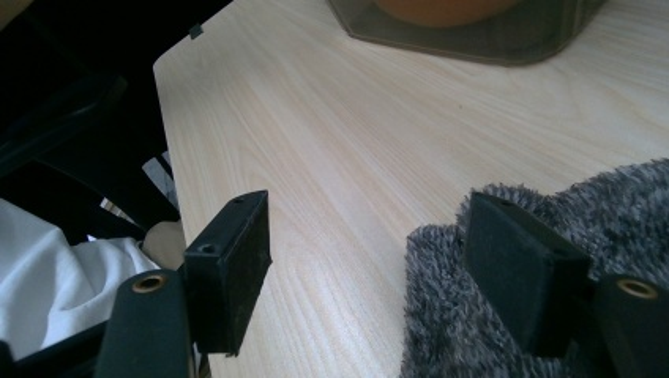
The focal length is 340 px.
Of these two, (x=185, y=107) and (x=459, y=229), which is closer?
(x=459, y=229)

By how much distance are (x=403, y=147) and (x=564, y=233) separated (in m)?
0.107

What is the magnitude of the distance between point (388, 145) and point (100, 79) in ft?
1.277

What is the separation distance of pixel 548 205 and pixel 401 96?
0.134 m

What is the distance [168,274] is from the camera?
0.222ft

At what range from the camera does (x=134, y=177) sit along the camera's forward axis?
49.0 cm

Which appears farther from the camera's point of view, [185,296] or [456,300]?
[456,300]

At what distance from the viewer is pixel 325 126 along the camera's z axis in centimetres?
25.9

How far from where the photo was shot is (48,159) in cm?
42.9

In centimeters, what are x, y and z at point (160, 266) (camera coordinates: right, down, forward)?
(-18.5, 8.3, 36.3)

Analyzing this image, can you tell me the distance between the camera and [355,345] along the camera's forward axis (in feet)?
0.515

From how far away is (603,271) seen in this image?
4.48 inches

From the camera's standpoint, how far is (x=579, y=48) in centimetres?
19.8

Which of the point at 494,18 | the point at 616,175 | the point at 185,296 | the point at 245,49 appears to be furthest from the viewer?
the point at 245,49

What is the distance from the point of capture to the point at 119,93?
0.405 metres

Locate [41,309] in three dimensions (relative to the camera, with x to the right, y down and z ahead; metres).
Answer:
(-0.241, 0.100, 0.281)

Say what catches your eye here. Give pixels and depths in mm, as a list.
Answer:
- cloth (616, 213): 118 mm

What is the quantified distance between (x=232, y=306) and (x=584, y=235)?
120 mm
